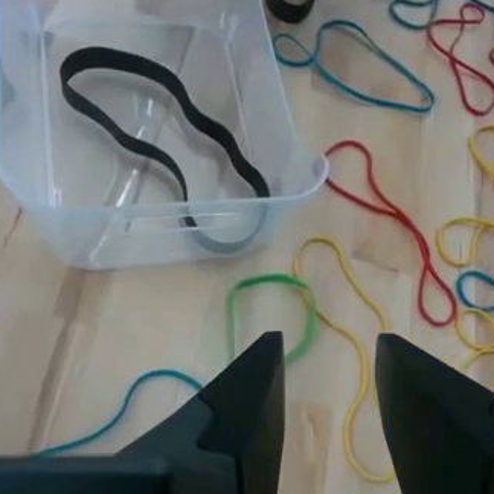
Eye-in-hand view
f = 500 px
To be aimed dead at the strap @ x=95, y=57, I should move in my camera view up.
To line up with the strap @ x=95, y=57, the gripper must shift left.
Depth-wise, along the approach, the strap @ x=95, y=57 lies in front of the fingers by 223 mm.
